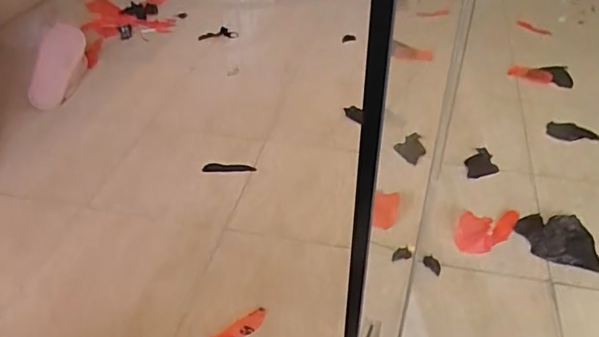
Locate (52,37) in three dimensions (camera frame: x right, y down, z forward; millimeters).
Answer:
(-682, -362, 1479)

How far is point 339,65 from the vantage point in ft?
4.379

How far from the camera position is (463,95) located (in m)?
1.351

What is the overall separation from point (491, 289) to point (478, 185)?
25.3 cm

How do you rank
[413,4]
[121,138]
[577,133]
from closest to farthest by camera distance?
[577,133]
[121,138]
[413,4]

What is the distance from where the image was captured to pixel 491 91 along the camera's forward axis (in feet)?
4.428

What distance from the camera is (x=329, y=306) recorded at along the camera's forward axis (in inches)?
35.12

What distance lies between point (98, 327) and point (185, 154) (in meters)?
0.531

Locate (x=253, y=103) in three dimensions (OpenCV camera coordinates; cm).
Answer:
(-11.6, -16.3, 135.4)

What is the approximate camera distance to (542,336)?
0.834 meters

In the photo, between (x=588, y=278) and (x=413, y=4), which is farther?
(x=413, y=4)

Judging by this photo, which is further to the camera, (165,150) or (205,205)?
(165,150)

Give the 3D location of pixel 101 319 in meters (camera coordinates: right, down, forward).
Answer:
(-0.317, 0.242, 0.854)

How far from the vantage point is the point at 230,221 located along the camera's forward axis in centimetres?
100.9

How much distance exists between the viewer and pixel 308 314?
88.4cm

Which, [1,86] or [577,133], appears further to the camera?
[1,86]

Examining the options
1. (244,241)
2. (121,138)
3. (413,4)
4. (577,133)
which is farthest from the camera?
(413,4)

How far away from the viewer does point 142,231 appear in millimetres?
1011

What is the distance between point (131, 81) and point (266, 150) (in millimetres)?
593

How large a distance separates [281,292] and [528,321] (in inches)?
15.94

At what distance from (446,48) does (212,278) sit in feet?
3.075

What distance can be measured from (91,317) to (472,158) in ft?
2.646

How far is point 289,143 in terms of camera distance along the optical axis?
48.56 inches
